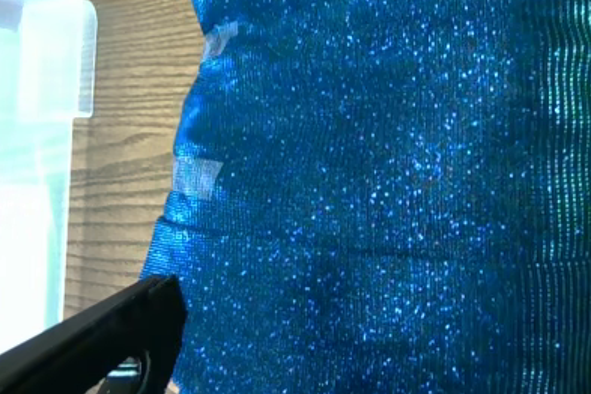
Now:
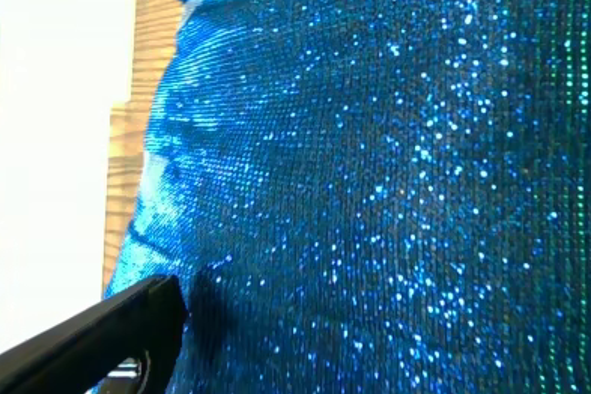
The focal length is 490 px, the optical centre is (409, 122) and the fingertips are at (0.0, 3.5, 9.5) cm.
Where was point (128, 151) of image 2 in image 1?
[92, 163]
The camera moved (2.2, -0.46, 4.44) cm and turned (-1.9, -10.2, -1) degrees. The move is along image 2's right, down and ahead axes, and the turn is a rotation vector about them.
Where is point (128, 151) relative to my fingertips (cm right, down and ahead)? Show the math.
Same point in image 1: (92, 163)
Lens distortion: small
Corrected for the turn = (92, 163) rotated by (1.9, 10.2, 1) degrees = (204, 139)
Disparity in x = 204 - 128 = 76 px
Pixels from centre = 204 - 409 = -205 px
Depth = (focal length * move right - pixels from centre * move ahead) / disparity = (490 * 2.2 - (-205) * 4.44) / 76 = (1078 - (-910.2)) / 76 = 1988.2 / 76 = 26.2 cm
Right of the camera: about -15.2 cm
Down from the camera: about 1.5 cm
Offset = (right, down, depth) - fingertips = (-15.2, 1.5, 26.2) - (0.0, 3.5, 9.5) = (-15.2, -2.0, 16.7) cm
Between the fingers? no
